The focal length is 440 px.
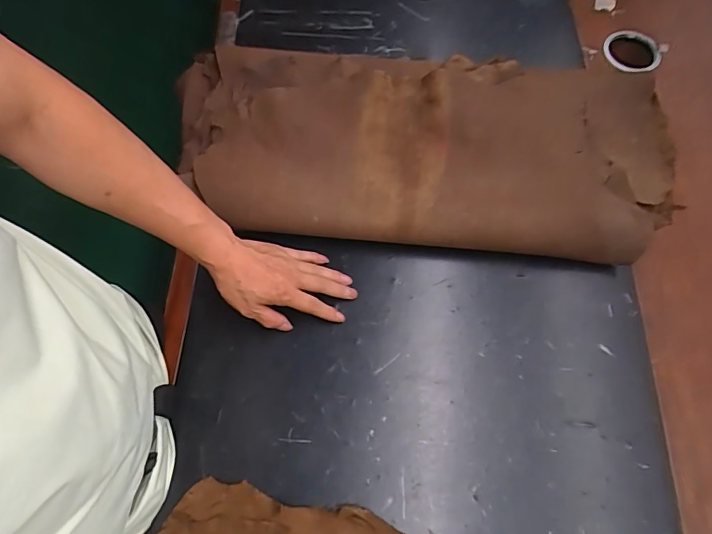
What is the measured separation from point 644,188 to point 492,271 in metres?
0.257

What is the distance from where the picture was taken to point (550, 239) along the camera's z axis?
22.49 inches

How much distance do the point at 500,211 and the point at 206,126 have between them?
0.419m

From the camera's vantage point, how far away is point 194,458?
0.499 metres

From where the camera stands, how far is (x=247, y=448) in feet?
1.648

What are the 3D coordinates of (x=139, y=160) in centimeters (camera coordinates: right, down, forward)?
(-19.1, -9.4, 39.0)

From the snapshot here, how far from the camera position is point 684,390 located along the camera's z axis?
0.530m

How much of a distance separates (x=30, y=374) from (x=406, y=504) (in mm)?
387

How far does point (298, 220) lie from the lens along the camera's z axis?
22.61 inches

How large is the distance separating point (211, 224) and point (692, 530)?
23.66 inches

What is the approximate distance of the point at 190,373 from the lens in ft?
1.803

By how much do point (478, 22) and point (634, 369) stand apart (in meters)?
0.630

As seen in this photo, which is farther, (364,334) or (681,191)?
(681,191)

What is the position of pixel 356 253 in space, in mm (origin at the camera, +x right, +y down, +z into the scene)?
(1, -18, 598)

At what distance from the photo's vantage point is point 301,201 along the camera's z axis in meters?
0.560

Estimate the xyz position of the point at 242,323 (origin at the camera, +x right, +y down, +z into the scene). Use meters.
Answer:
(-0.143, 0.071, 0.554)

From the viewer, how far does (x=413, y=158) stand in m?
0.601

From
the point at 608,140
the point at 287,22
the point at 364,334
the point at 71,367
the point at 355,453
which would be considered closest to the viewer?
the point at 71,367

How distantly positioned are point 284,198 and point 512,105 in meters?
0.350

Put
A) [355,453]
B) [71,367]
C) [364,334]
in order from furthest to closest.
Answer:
[364,334], [355,453], [71,367]

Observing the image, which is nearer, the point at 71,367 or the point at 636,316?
the point at 71,367

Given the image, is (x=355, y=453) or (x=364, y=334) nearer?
(x=355, y=453)

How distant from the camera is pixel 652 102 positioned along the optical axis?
0.679 m
